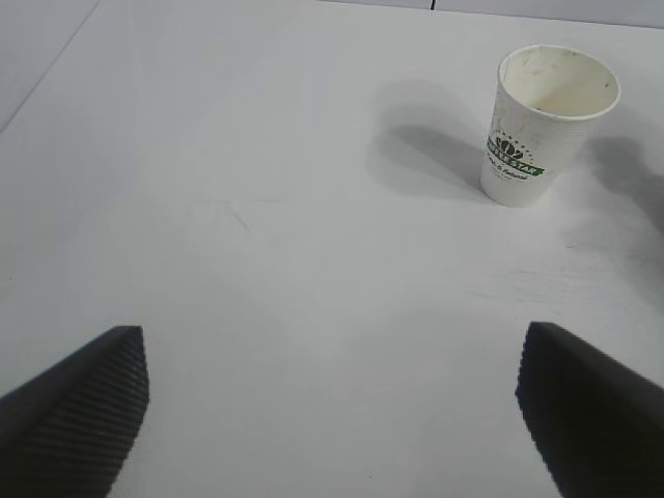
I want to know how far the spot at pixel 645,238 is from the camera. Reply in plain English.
The image puts the spot at pixel 645,238 at a depth of 46.7 centimeters.
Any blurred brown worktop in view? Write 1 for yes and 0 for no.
0
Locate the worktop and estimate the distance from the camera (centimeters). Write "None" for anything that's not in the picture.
260,208, 47.9 centimeters
